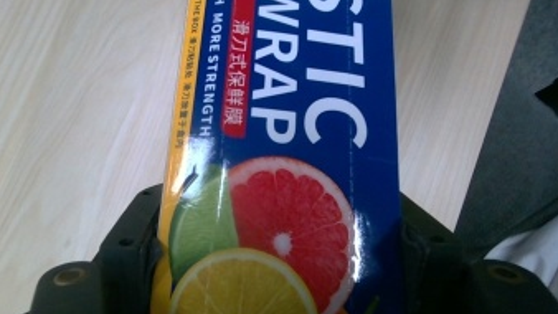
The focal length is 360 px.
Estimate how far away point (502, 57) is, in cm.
26.0
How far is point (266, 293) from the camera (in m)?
0.075
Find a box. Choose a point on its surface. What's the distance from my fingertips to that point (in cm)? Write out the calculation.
Where the fingertips would meet: at (261, 209), depth ≈ 11.4 cm
Box: at (278, 301), depth ≈ 7.5 cm
Forward = object depth - fingertip depth = 7.5 - 11.4 = -3.9 cm
Right of the fingertips ≈ 0.0 cm
Down from the fingertips ≈ 1.7 cm
Distance = √(forward² + right² + down²) = √((-3.9)² + 0.0² + 1.7²) = 4.3 cm
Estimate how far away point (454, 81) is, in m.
0.255
